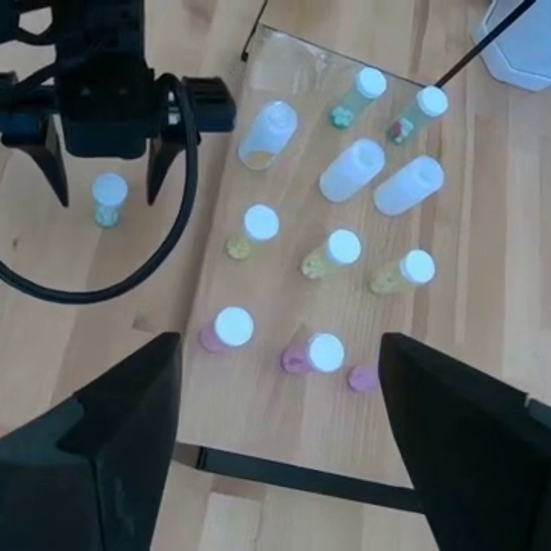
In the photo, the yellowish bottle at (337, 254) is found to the right of the gripper.
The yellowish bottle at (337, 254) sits 0.372 m from the camera.
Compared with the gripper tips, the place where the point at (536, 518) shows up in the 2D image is lower.
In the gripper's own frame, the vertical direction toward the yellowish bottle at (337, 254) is down.
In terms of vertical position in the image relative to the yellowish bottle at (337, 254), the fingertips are further down.
